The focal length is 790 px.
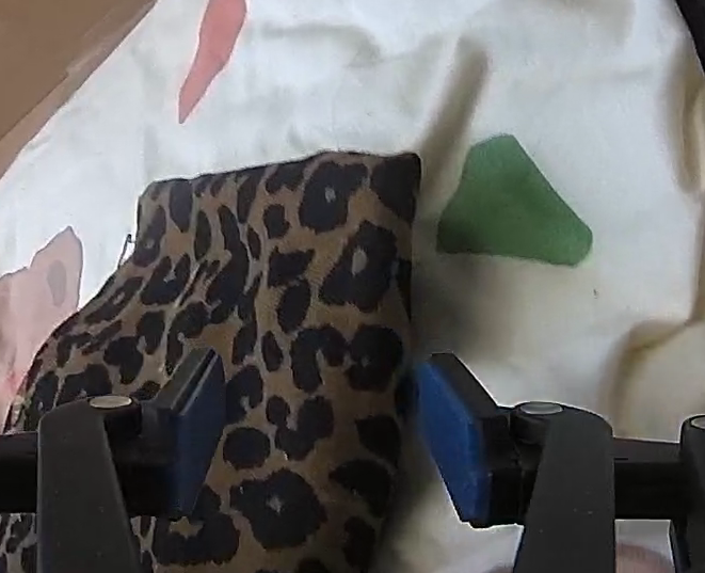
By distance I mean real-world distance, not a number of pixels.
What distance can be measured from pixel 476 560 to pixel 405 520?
0.027m

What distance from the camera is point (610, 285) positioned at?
0.631 ft

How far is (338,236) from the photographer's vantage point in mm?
222

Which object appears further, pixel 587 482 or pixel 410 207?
pixel 410 207

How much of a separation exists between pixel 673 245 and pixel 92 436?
0.462 feet

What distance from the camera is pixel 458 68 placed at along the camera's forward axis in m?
0.243

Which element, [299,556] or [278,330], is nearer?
[299,556]

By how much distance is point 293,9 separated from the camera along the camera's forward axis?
350 mm

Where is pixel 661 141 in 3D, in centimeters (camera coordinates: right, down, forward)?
(7.6, -3.4, 18.1)

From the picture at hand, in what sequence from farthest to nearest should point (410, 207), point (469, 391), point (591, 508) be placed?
point (410, 207) > point (469, 391) > point (591, 508)

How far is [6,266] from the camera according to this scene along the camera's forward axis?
511 mm

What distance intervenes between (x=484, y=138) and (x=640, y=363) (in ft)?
0.311

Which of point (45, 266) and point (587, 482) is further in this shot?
point (45, 266)

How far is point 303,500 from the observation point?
0.202 meters

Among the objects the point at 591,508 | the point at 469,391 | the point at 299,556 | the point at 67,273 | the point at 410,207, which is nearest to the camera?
the point at 591,508

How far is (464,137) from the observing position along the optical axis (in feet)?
0.799

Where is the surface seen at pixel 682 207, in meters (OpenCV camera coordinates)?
(0.078, -0.017, 0.175)

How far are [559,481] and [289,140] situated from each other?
0.838 ft

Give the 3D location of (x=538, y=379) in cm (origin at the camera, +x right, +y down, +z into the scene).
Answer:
(4.4, 2.3, 18.6)

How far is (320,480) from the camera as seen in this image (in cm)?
20.3

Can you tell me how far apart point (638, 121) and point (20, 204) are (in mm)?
471

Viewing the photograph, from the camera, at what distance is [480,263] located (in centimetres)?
22.8
